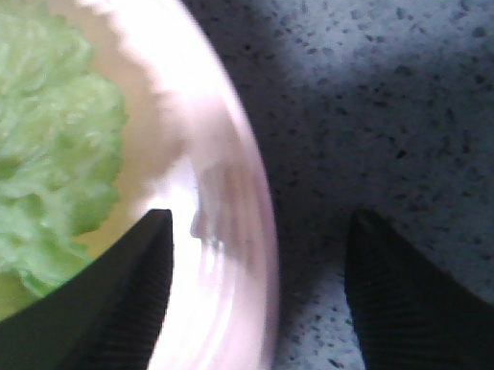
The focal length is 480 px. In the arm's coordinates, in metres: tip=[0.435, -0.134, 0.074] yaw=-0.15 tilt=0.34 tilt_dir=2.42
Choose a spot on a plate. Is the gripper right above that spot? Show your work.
Plate: pixel (192, 159)
Spot straight below the gripper: (263, 245)
Gap right in the picture: about -0.024 m
Gap up in the picture: about 0.017 m
Picture right, in the arm's axes = (cos(yaw), sin(yaw)) = (cos(-0.15), sin(-0.15)) = (0.989, -0.149)
Picture up, in the arm's axes = (-sin(yaw), cos(yaw)) = (0.149, 0.989)
Move = gap right * picture right + gap up * picture up = -0.024 * (0.989, -0.149) + 0.017 * (0.149, 0.989) = (-0.021, 0.020) m
Goal = tip + move = (0.435, -0.134) + (-0.021, 0.020) = (0.414, -0.114) m
Distance to move = sqrt((-0.021)^2 + 0.020^2) = 0.029 m
Lined up (within 0.02 m)? 0.029 >= 0.02, so no
